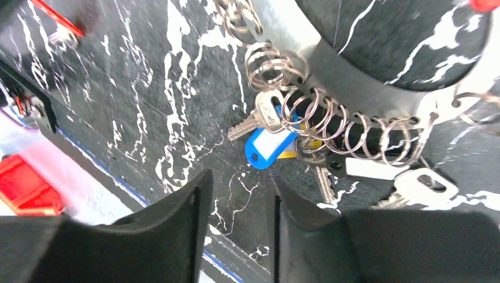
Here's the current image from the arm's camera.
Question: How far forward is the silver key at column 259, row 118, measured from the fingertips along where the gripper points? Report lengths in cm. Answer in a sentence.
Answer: In the gripper's forward direction, the gap from the tips to the silver key at column 259, row 118 measures 3.1 centimeters.

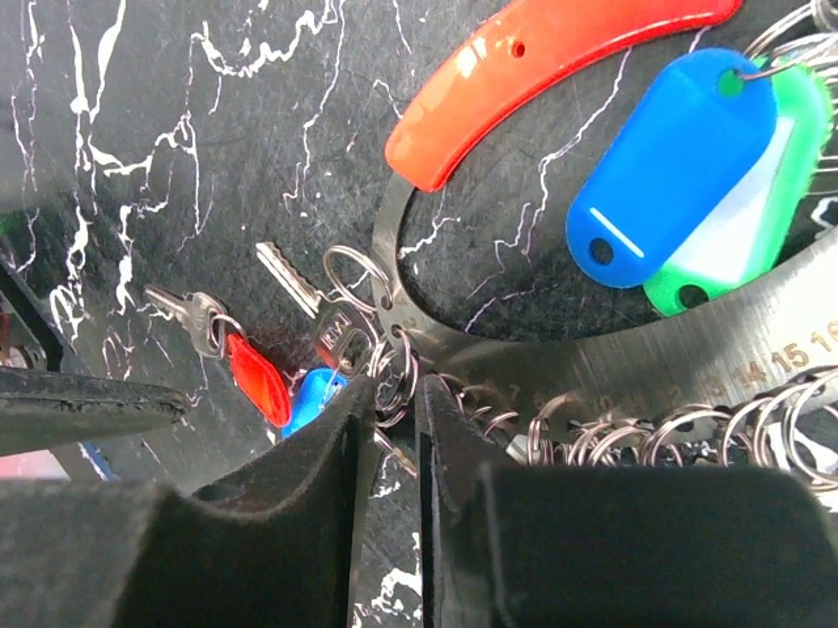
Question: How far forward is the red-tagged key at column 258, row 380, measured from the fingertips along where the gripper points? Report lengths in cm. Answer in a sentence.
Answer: In the gripper's forward direction, the gap from the tips to the red-tagged key at column 258, row 380 measures 2.6 centimeters.

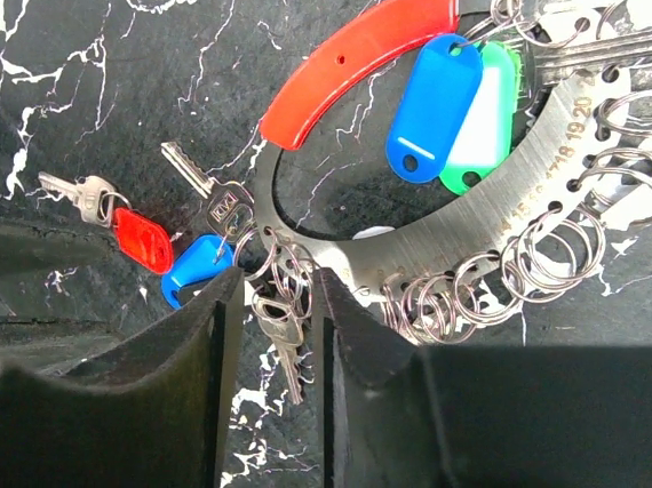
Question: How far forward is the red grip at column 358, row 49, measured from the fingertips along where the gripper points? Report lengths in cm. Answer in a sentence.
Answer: In the gripper's forward direction, the gap from the tips to the red grip at column 358, row 49 measures 6.5 centimeters.

